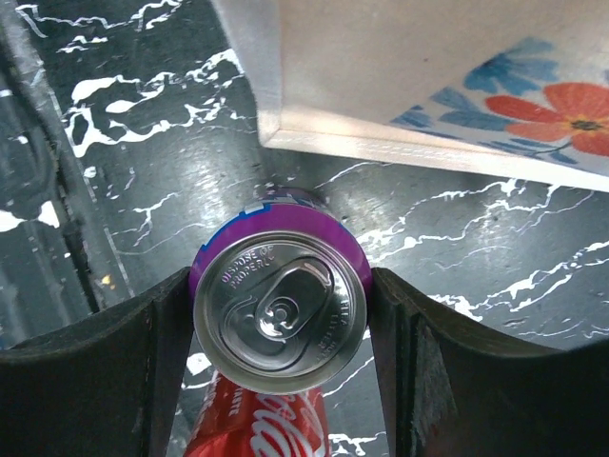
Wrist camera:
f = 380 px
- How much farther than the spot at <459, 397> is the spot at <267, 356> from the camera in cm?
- Approx. 5.3 cm
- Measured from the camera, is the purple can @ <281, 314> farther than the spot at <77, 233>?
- No
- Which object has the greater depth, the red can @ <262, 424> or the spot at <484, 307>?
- The spot at <484, 307>
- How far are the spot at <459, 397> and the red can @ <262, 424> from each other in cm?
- Approx. 9.9 cm
